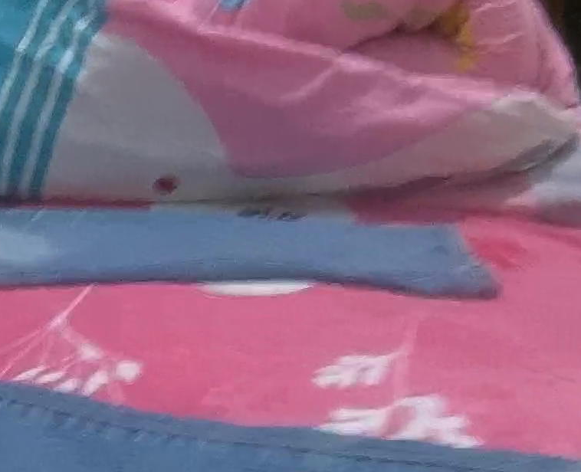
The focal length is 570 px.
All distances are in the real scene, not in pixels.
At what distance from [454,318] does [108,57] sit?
0.37m

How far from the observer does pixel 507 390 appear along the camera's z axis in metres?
0.27

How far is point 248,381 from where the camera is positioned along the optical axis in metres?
0.27

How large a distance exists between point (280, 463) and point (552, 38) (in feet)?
2.20

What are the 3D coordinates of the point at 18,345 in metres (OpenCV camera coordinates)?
(-0.156, 0.059, 0.297)

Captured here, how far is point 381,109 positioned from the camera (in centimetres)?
51.9

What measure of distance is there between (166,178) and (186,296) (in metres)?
0.20

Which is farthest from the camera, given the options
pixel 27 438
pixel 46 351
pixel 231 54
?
pixel 231 54

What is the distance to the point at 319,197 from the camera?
58.1cm

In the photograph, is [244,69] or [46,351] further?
[244,69]

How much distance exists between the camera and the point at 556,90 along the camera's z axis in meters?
0.67

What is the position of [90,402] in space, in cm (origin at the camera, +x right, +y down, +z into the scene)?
(-8.8, 7.2, 23.3)

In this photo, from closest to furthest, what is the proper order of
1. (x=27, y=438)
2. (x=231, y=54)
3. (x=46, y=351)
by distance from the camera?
1. (x=27, y=438)
2. (x=46, y=351)
3. (x=231, y=54)

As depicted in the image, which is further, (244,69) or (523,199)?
(523,199)

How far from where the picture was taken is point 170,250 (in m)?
0.44

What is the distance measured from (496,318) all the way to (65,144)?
410 mm

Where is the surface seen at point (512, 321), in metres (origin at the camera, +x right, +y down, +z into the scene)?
(0.151, 0.052, 0.364)

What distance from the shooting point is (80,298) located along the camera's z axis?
1.199 feet

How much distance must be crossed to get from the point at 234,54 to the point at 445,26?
0.957ft

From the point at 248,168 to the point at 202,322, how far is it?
23.3 cm

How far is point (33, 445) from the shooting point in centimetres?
20.6

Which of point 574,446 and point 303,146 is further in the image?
point 303,146

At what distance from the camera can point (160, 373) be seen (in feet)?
0.90
